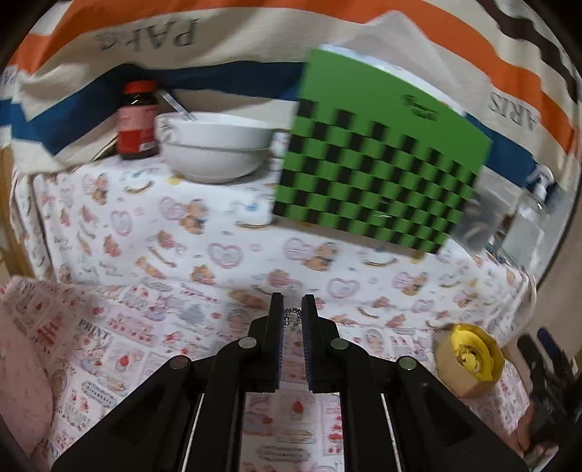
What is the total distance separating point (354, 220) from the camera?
0.175 meters

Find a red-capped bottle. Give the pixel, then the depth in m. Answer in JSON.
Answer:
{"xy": [139, 119], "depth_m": 0.188}

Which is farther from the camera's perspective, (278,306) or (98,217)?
(98,217)

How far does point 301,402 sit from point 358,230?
0.551 feet

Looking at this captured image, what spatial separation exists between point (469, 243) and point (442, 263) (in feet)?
0.221

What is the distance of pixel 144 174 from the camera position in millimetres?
186

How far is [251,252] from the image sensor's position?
8.60 inches

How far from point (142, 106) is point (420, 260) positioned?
369 millimetres

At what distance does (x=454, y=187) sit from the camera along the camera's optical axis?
152mm

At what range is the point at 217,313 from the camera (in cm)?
24.1

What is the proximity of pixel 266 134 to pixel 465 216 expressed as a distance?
0.273 m

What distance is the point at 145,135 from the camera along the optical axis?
206mm

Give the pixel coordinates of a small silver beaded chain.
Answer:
[292, 315]

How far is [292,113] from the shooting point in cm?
27.4

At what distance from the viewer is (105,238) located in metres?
0.209

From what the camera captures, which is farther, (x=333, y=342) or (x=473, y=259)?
(x=473, y=259)

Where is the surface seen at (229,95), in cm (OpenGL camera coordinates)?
(-8.2, 20.0, -24.8)

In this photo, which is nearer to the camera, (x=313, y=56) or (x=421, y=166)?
(x=313, y=56)

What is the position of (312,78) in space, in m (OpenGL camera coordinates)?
(0.015, 0.107, -0.116)
